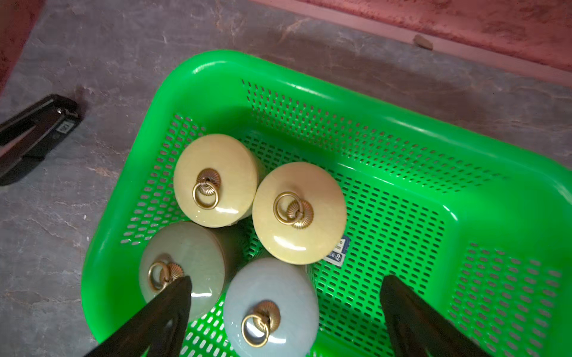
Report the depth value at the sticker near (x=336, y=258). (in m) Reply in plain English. In this image, the depth of the sticker near (x=336, y=258) is roughly 0.245 meters.
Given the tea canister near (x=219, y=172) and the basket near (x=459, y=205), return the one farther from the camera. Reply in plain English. For the tea canister near (x=219, y=172) versus the basket near (x=459, y=205), the deeper object is the basket.
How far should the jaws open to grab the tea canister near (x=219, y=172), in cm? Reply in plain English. The breadth of the tea canister near (x=219, y=172) is about 7.7 centimeters.
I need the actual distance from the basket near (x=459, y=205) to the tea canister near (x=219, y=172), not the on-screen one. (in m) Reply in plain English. Going straight from the basket near (x=459, y=205) to the tea canister near (x=219, y=172) covers 0.256 meters.
